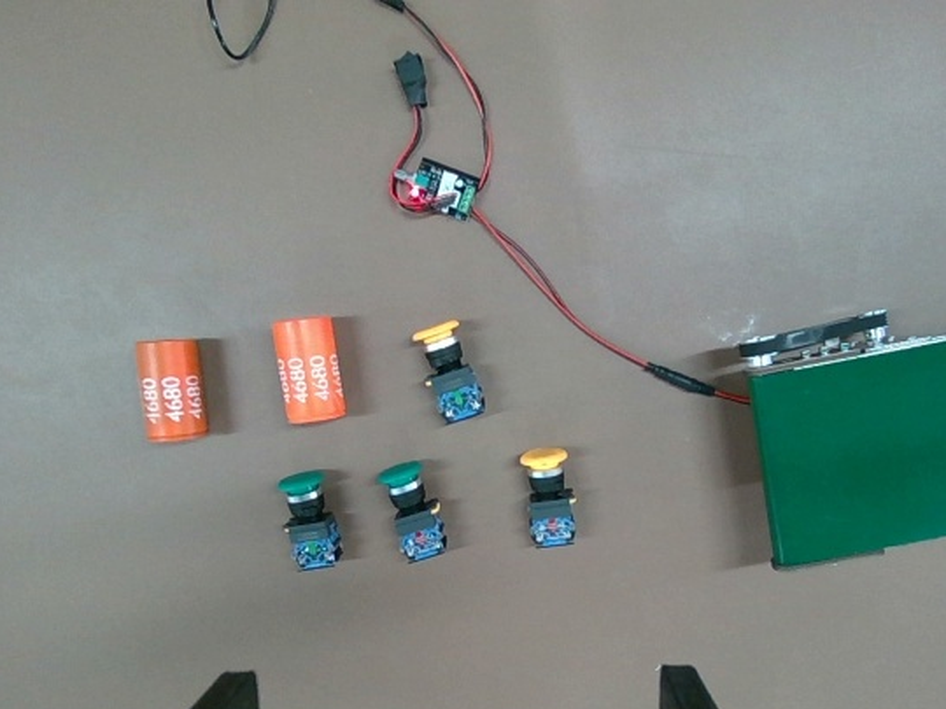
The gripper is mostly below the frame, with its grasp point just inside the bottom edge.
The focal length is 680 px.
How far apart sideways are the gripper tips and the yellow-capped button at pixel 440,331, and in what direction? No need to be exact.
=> 42 millimeters left
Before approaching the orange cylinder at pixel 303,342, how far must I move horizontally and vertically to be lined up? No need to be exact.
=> 147 millimeters left, 96 millimeters up
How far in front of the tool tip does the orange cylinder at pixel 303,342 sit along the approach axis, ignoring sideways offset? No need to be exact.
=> 370 millimeters
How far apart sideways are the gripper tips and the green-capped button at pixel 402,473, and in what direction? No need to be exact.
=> 76 millimeters left
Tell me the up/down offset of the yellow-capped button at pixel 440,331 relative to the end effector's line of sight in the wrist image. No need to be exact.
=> 105 millimeters up
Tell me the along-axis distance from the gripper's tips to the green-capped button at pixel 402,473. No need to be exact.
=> 391 millimeters
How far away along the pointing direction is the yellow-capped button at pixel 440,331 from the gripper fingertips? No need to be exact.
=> 379 millimeters
